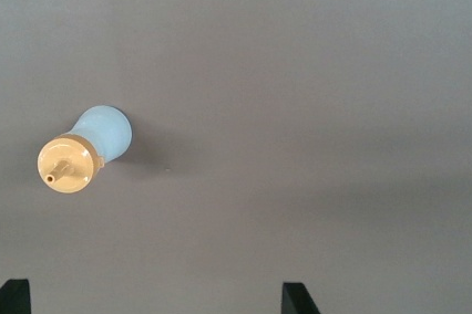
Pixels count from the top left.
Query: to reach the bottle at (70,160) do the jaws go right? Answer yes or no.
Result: no
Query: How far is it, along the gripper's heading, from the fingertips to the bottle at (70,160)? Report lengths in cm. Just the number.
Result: 23.1
